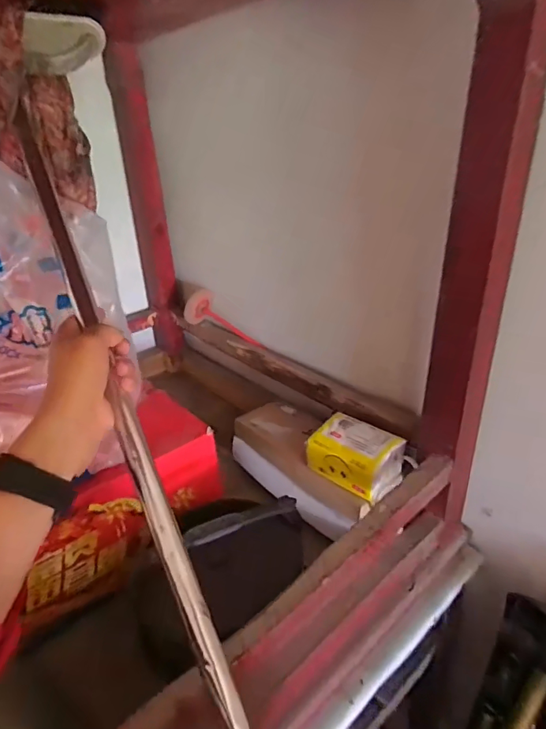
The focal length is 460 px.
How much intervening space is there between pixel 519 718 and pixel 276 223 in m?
0.941

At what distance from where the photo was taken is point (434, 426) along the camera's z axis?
0.613 m

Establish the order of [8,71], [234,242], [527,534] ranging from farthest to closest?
[234,242]
[527,534]
[8,71]

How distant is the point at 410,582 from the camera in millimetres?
663

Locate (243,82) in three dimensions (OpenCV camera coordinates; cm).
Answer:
(-5.9, -57.0, 92.4)

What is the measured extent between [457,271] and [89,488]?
53.9 cm

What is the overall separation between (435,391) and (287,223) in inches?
20.38

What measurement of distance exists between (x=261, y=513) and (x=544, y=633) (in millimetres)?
456

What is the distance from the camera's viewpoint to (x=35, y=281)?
0.561 metres

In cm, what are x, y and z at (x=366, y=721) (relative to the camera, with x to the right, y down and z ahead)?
(14.1, 53.9, 68.9)

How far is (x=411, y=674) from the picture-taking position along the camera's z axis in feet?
2.423

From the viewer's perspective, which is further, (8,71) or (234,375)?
(234,375)

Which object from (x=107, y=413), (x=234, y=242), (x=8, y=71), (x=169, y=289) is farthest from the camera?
(x=169, y=289)

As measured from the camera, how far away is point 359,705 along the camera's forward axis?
58.0 centimetres

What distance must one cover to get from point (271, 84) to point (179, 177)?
1.010ft

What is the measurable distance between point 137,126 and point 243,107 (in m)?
0.273

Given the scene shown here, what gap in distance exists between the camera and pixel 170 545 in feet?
1.196

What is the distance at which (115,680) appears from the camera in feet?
2.101

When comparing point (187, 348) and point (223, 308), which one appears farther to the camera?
point (187, 348)

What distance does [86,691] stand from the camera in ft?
2.054

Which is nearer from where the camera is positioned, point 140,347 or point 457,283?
point 457,283

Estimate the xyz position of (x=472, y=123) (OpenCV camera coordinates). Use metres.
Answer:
(0.203, -0.245, 0.465)

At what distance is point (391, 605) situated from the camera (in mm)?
637
